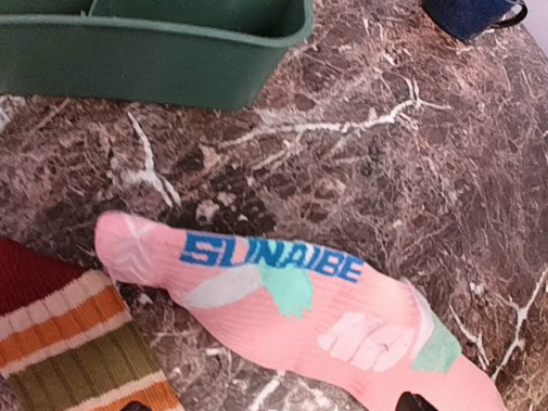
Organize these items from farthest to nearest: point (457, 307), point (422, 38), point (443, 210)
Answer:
point (422, 38) > point (443, 210) > point (457, 307)

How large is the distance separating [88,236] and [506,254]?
33.5 centimetres

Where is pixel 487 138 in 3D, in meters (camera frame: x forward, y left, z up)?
(0.332, -0.216, 0.070)

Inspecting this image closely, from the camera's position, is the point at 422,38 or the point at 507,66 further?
the point at 507,66

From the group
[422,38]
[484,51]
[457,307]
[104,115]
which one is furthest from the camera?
[484,51]

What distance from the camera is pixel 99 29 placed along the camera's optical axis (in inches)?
5.95

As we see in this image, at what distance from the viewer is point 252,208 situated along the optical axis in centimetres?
23.1

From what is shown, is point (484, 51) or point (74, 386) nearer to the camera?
point (74, 386)

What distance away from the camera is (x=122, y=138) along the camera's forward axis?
218mm

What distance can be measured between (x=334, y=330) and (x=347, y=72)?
208 millimetres

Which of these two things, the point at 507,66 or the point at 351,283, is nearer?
the point at 351,283

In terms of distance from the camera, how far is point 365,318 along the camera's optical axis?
0.611 feet

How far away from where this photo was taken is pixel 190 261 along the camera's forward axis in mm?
141

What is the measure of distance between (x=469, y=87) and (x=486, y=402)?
1.005 ft

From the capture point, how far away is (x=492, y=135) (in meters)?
0.337

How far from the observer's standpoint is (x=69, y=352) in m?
0.166

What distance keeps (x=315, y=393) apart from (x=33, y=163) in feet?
0.734

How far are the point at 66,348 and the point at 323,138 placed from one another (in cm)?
21.5

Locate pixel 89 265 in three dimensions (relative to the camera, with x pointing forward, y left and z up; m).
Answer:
(0.190, 0.103, -0.033)

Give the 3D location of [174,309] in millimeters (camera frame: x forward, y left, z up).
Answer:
(198, 56, -58)

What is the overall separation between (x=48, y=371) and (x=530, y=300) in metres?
0.388

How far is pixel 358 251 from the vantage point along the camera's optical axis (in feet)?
0.804

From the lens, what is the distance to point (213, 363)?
0.639 feet
